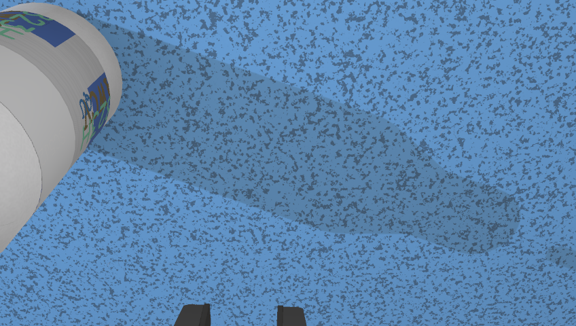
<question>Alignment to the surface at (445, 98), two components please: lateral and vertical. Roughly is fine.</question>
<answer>Translate 0.07 m right and 0.02 m up.</answer>
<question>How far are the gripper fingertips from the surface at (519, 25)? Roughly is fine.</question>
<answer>The surface at (519, 25) is 0.14 m away.</answer>
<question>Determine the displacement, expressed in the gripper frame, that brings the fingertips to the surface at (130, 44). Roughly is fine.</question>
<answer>Looks like 0.05 m left, 0.04 m up and 0.09 m forward.</answer>
